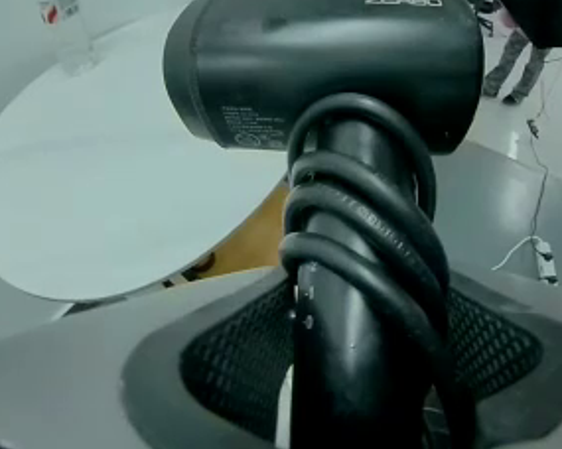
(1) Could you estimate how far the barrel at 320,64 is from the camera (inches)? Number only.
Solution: 3.8
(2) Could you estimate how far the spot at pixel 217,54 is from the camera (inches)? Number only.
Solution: 4.1
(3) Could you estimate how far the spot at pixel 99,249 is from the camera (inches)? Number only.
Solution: 11.9
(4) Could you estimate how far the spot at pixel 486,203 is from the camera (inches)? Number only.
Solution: 43.7
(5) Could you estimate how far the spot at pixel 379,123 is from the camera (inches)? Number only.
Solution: 3.8
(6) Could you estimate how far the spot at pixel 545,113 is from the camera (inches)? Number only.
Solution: 64.3
